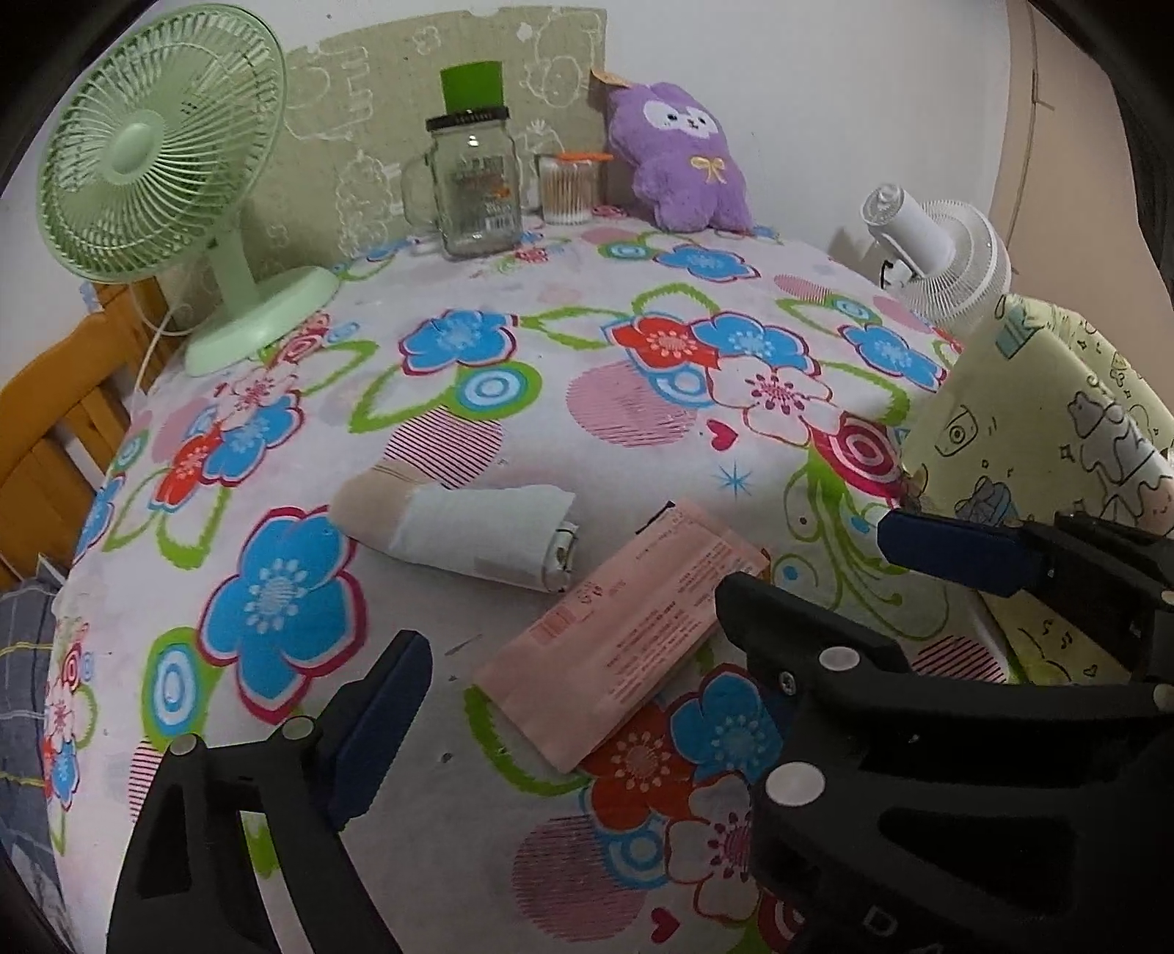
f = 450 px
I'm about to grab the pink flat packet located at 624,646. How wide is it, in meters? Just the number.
0.038

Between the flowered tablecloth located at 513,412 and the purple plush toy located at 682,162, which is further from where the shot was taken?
purple plush toy

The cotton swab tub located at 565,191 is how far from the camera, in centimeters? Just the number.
38.3

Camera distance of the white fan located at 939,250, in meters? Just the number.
0.464

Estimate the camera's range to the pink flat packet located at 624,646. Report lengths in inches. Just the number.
4.8

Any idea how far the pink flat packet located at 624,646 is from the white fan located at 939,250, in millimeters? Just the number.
786

